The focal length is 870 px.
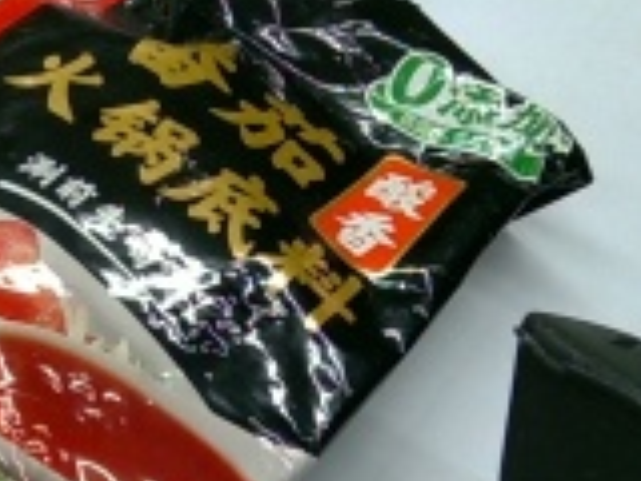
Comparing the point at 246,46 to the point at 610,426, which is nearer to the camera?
the point at 610,426

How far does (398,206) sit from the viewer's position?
0.556 ft

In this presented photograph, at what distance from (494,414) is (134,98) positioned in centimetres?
9.4

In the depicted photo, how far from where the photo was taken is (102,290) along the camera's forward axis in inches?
5.16

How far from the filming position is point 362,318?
0.148m

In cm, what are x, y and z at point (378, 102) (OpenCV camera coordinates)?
(1.1, -2.8, 18.8)

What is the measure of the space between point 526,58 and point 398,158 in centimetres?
10.2

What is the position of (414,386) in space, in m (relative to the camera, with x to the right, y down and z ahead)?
(0.018, 0.029, 0.180)

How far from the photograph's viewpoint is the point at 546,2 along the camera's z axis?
0.288 metres

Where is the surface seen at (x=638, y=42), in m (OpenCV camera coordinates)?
(0.089, -0.057, 0.283)

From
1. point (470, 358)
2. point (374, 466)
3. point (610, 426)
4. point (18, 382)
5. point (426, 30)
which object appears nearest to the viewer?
point (610, 426)

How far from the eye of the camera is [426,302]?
155mm

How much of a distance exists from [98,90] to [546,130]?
3.44 inches

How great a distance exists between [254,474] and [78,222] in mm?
50

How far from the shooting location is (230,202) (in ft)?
0.493

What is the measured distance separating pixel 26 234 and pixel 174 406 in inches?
1.47

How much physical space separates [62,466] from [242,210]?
0.187 feet

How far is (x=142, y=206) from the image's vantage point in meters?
0.144

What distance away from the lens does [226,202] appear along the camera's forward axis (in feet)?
0.492

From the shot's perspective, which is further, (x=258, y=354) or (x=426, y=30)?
(x=426, y=30)

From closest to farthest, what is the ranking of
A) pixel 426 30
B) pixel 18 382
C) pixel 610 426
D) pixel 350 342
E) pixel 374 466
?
pixel 610 426, pixel 18 382, pixel 350 342, pixel 374 466, pixel 426 30

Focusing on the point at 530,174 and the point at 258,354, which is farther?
the point at 530,174

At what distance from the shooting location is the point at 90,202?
0.141 meters
